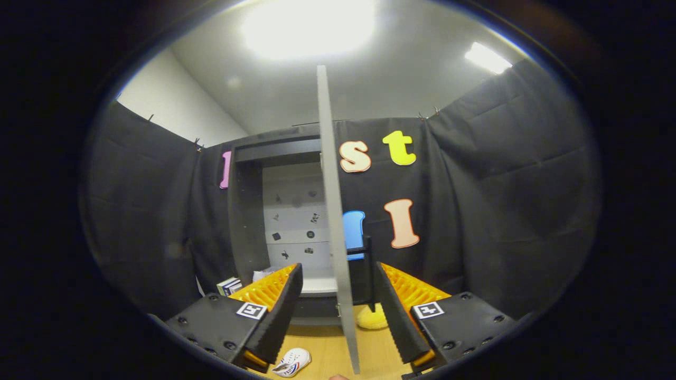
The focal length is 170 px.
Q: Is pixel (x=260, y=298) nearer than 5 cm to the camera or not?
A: no
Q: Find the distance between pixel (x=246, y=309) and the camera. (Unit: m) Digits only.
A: 0.057
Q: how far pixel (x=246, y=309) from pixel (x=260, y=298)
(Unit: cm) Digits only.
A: 2.0
